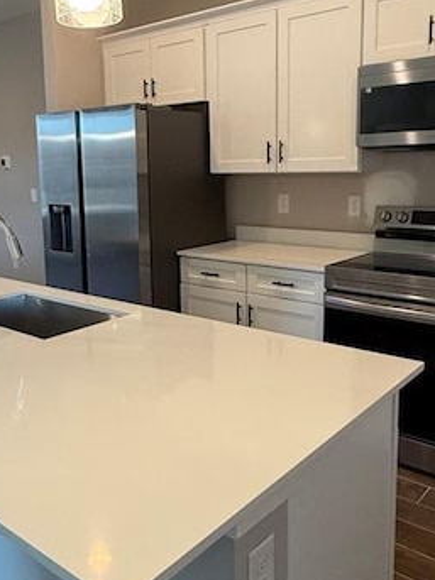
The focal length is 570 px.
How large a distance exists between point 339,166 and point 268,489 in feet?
7.70

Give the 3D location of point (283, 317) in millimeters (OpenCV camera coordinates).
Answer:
(323, 126, 3014)

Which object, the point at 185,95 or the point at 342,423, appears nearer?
the point at 342,423

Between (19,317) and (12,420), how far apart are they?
1215 millimetres

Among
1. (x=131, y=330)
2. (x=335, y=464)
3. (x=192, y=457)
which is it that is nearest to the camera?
(x=192, y=457)

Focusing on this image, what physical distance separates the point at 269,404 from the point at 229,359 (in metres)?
0.32

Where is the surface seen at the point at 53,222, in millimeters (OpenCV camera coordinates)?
(-1068, -446, 3578)

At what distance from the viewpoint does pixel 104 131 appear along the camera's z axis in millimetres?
3184

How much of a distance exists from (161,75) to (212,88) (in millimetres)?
398

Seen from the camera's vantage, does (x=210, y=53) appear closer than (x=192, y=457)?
No

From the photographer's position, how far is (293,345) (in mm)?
1716

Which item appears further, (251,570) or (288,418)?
(288,418)

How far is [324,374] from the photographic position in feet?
4.84

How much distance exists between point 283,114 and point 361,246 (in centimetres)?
85

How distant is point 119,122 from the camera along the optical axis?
3.11m

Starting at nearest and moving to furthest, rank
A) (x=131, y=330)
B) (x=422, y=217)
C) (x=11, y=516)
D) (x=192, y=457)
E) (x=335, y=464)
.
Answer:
(x=11, y=516) < (x=192, y=457) < (x=335, y=464) < (x=131, y=330) < (x=422, y=217)

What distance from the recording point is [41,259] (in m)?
5.16

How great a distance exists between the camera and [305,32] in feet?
9.69

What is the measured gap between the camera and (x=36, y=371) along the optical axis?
151cm

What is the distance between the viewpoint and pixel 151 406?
128 centimetres

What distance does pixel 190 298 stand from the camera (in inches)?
133

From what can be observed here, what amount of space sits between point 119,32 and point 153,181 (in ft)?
4.08

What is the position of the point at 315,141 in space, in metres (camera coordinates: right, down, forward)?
(0.51, -0.80, 3.07)
